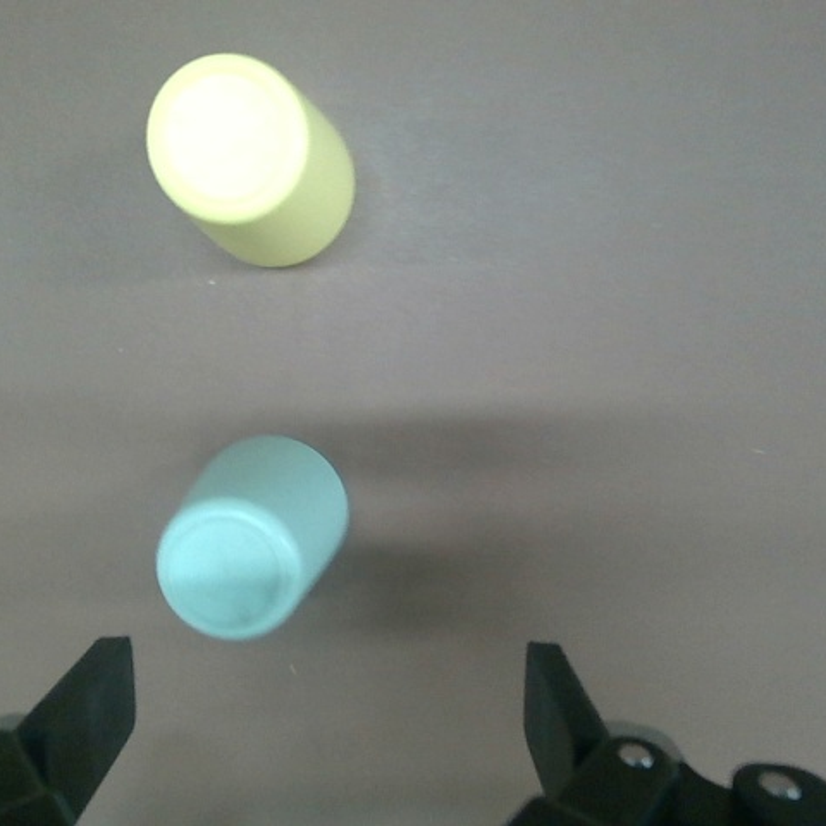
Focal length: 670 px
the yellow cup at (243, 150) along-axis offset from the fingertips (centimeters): 8.0
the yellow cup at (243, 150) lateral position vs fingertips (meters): left by 0.035
